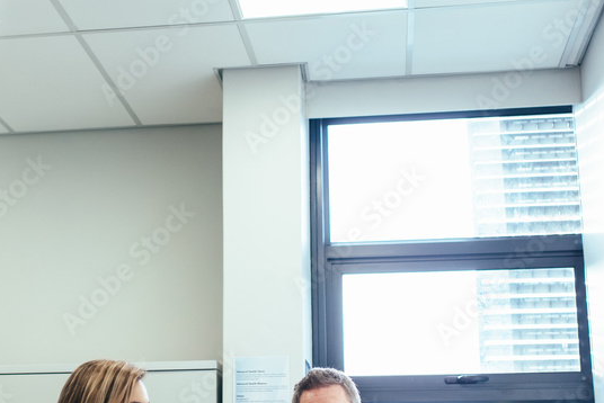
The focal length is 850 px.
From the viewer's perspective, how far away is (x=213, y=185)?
402 cm

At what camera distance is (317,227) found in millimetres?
3804

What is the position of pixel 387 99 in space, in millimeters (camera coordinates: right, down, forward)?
(377, -454, 3905)

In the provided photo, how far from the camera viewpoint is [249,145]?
3.62 m

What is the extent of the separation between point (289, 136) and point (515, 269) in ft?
3.71

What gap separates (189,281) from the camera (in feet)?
12.8

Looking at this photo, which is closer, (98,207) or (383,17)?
(383,17)

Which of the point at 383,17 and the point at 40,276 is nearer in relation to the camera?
the point at 383,17

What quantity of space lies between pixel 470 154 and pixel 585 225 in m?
0.60

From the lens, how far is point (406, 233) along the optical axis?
150 inches

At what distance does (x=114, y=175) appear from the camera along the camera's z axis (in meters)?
4.07

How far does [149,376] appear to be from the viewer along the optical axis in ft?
10.8

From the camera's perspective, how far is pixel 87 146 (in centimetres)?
413

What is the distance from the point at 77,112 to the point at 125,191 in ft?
1.43

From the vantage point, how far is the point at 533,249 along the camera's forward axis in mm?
3728

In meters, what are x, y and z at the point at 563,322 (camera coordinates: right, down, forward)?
(1.10, 0.51, 3.65)

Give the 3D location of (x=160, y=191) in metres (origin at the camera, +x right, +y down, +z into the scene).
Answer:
(-0.68, -0.05, 4.03)

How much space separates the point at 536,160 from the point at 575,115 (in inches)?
9.7

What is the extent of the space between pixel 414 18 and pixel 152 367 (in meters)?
1.70

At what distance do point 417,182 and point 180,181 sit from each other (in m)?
1.10
